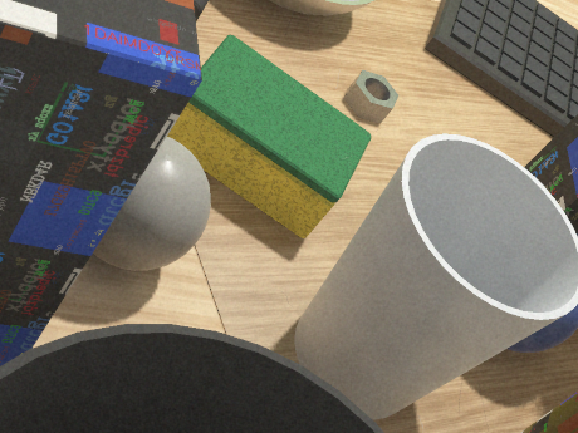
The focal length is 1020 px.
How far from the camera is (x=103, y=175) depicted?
11.22 inches

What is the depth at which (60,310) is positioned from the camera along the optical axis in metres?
0.405

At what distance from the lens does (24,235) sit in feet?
0.990

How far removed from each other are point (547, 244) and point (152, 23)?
0.221m

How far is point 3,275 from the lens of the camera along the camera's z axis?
0.316 metres

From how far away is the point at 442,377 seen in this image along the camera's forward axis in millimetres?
410

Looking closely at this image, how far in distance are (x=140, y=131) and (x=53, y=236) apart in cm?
5.2

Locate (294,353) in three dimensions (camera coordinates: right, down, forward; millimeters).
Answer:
(3, 60, 448)

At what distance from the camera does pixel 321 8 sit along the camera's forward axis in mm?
573

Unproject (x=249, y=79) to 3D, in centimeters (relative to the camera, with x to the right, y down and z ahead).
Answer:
(-1.9, -6.5, 48.7)

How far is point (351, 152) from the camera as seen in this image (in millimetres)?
492

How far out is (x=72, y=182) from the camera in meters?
0.286

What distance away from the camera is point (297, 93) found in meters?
0.499

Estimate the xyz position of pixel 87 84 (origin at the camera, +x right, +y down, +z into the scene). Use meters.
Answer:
(-0.050, -0.033, 0.257)
